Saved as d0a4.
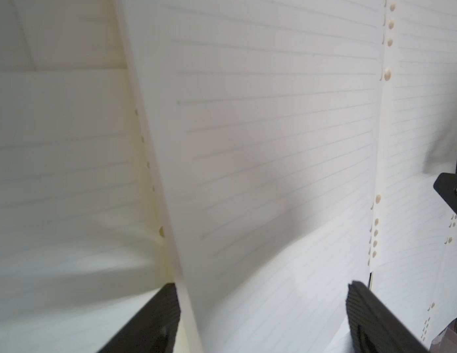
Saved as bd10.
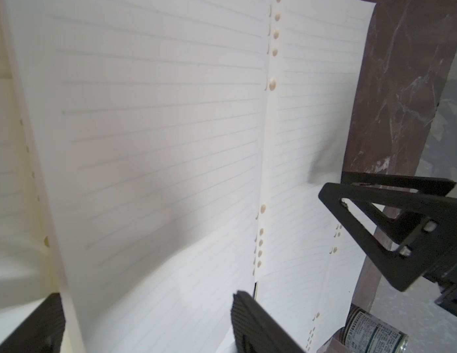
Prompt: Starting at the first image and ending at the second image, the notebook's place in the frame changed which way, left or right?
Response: Left

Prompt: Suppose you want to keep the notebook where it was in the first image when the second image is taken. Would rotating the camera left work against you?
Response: No

